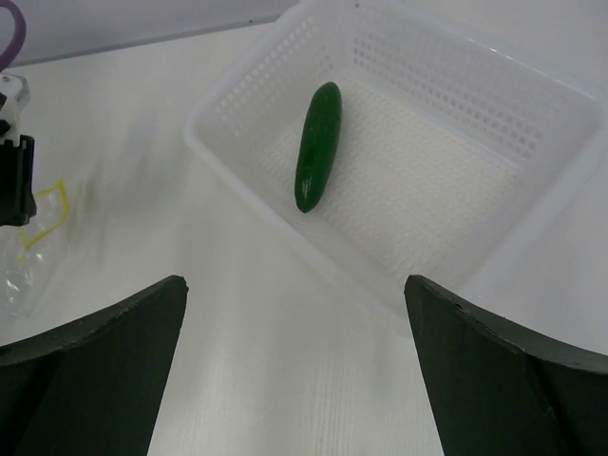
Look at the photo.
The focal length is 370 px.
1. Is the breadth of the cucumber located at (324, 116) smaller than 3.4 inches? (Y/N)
Y
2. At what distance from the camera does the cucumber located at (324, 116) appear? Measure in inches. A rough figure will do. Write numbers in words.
Seventeen inches
